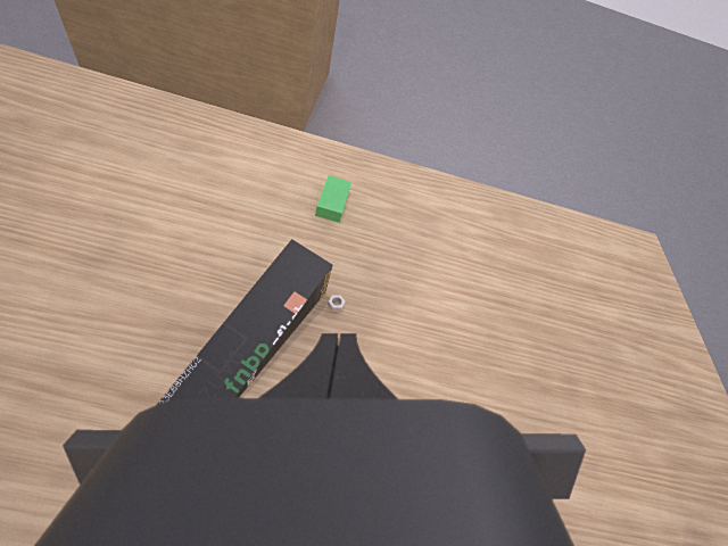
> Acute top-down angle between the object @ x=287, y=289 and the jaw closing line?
60 degrees.
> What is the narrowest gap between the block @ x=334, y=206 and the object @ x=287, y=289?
2.9 in.
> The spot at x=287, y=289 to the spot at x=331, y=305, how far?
1.9 in.
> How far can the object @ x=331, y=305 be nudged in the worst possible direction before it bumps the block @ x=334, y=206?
3.6 in.
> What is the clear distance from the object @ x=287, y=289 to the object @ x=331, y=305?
0.3 in.
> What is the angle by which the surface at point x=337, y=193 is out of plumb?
90 degrees.
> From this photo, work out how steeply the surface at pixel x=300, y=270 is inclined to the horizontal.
16 degrees.
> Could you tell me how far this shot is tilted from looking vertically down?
37 degrees.
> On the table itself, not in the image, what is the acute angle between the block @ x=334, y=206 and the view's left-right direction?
80 degrees.
